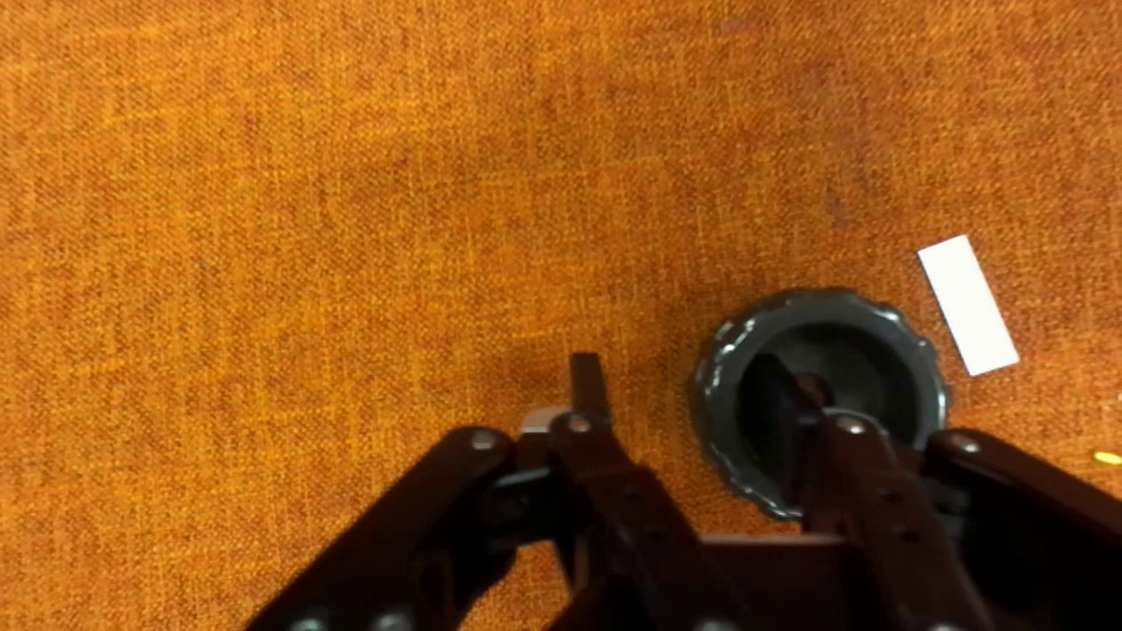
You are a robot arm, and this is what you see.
Query: Please work out how wide the white strip is.
Result: 1.4 centimeters
Query: What is the longest dimension of the white strip?
A: 12.8 centimeters
B: 6.9 centimeters
C: 2.0 centimeters
D: 3.7 centimeters
Result: D
Query: Work out how far the white strip is from the camera's viewpoint.
A: 61.4 centimeters
B: 32.5 centimeters
C: 17.2 centimeters
D: 116.0 centimeters
Result: C
